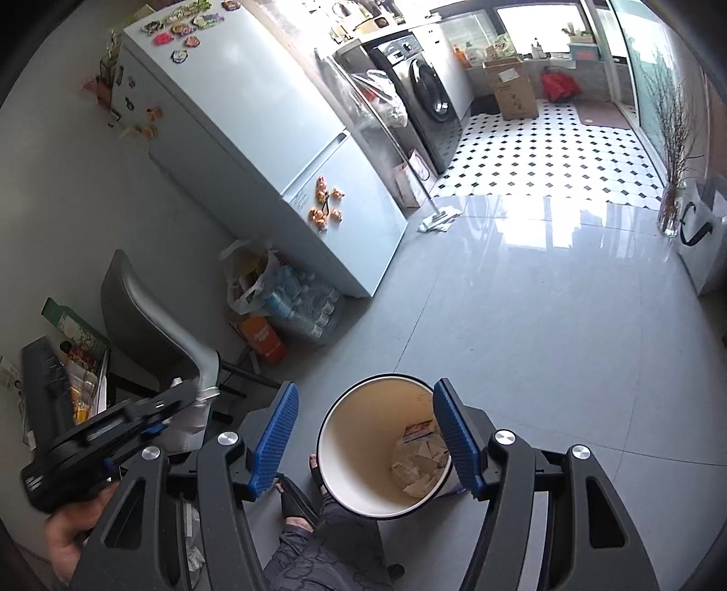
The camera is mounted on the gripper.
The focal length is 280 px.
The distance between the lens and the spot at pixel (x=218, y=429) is 48in.
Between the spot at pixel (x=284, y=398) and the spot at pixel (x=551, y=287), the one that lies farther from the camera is the spot at pixel (x=551, y=287).
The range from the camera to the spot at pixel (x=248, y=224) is 40in.
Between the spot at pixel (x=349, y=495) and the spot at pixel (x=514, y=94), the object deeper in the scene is the spot at pixel (x=514, y=94).
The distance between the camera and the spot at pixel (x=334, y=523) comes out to 19in.
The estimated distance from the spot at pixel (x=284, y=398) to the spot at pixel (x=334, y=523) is 22in.
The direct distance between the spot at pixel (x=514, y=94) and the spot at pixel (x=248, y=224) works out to 76in.
